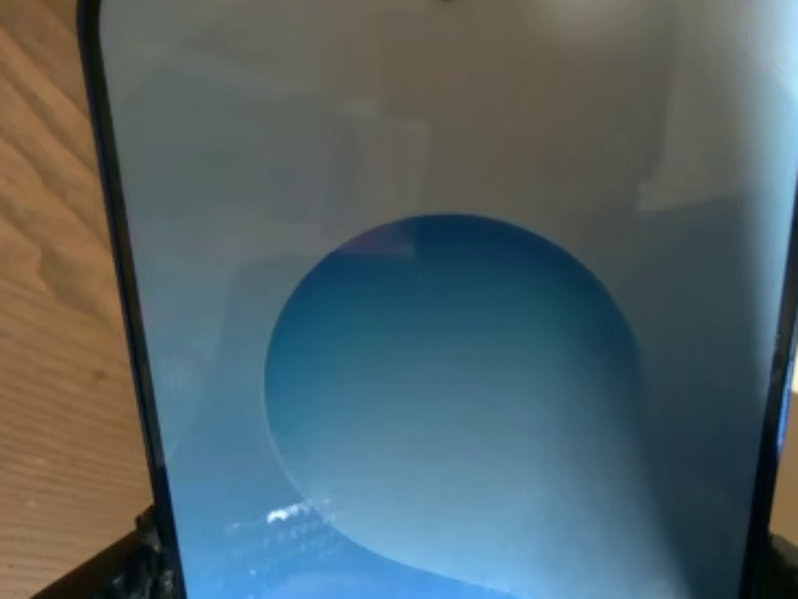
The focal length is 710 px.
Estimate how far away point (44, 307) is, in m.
0.226
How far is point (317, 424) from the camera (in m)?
0.081
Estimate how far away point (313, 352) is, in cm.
7.9
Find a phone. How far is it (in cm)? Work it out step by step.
Pixel: (460, 146)
Endpoints: (126, 323), (796, 323)
Size in pixels = 796 - 126 = 670 px
Real size ≈ 7.4 cm
Depth = focal length * real size / size in pixels = 710 * 7.4 / 670 = 7.8 cm
